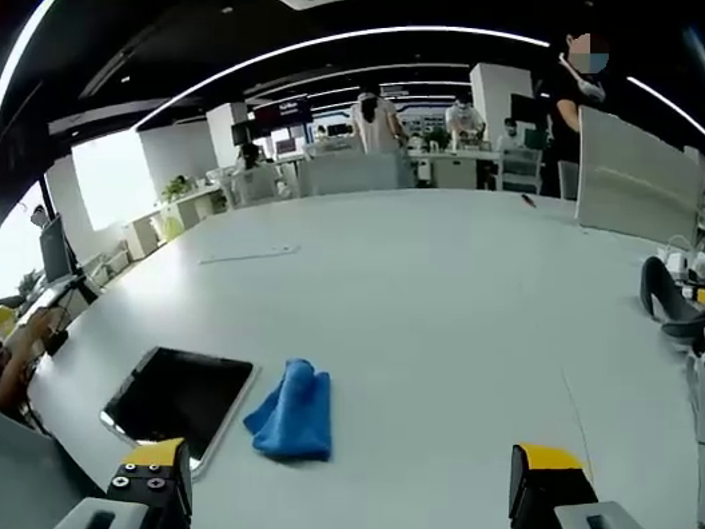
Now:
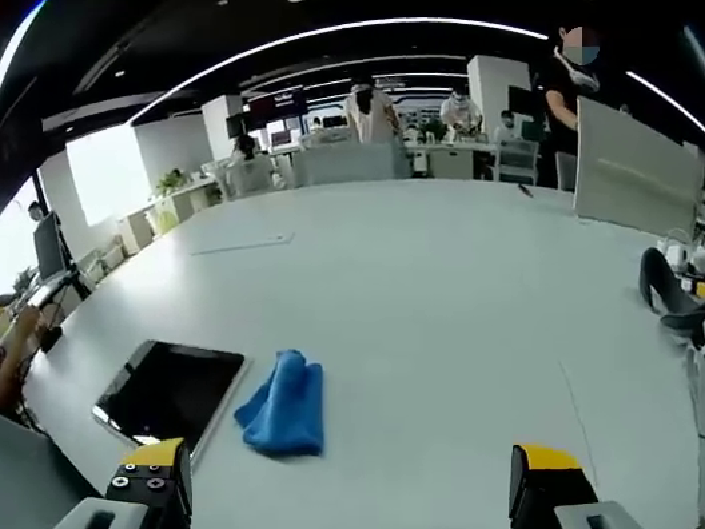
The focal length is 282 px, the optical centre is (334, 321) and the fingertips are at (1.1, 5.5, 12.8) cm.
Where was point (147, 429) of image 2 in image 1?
[157, 435]
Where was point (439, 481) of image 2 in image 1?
[442, 486]
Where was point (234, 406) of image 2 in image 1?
[243, 413]
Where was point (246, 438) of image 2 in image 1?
[255, 444]
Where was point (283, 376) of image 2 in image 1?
[292, 384]
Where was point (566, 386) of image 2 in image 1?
[566, 394]
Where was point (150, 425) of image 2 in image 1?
[159, 431]
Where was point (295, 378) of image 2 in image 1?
[304, 387]
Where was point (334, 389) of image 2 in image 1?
[341, 396]
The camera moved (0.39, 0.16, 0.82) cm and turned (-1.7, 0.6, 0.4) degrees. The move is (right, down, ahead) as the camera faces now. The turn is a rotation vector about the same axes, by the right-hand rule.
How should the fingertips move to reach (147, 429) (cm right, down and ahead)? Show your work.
Match in image 1: (157, 435)
Lens distortion: too large to triangulate
Depth by eye ≈ 25.1 cm
Right of the camera ≈ -21.2 cm
Down from the camera ≈ 12.3 cm
From the fingertips = (right, down, depth) - fingertips = (-21.2, 12.3, 25.1) - (1.1, 5.5, 12.8) = (-22.3, 6.8, 12.3) cm
Is that point where the fingertips would close? no
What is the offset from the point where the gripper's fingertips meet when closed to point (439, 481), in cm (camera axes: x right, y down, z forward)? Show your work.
Match in image 1: (442, 486)
Lens distortion: too large to triangulate
Depth by eye ≈ 18.1 cm
Right of the camera ≈ 8.2 cm
Down from the camera ≈ 12.4 cm
From the fingertips = (right, down, depth) - fingertips = (8.2, 12.4, 18.1) - (1.1, 5.5, 12.8) = (7.1, 6.9, 5.3) cm
Is that point where the fingertips would close? no
